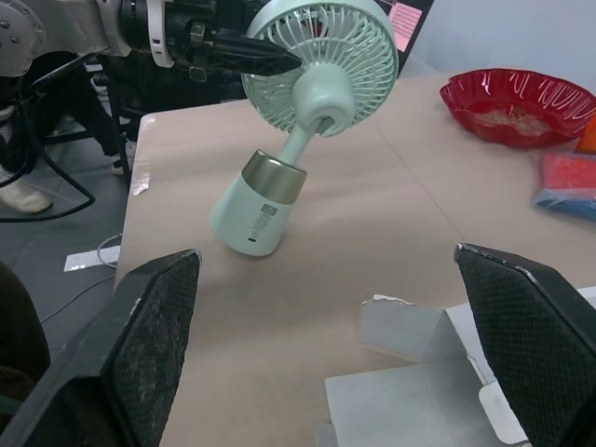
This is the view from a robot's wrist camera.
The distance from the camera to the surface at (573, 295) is 2.6 inches.
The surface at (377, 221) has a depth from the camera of 16.7 inches.
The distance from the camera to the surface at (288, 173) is 13.7 inches.
